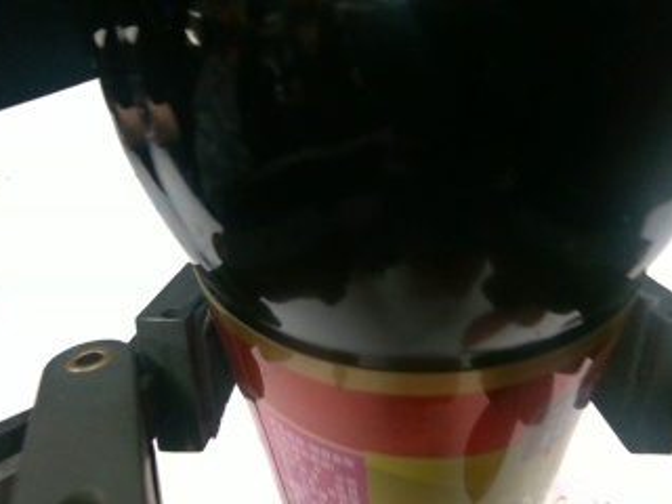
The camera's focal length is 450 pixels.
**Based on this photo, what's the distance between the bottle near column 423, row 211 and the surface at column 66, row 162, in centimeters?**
Roughly 41.6cm.

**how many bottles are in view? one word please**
one

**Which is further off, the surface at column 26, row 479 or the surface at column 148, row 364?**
The surface at column 148, row 364.

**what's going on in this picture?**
a close-up of a shiny dark bottle with a red, yellow and pink label between the black jaws of a gripper, with a white surface behind it.

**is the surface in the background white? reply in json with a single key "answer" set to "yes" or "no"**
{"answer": "yes"}

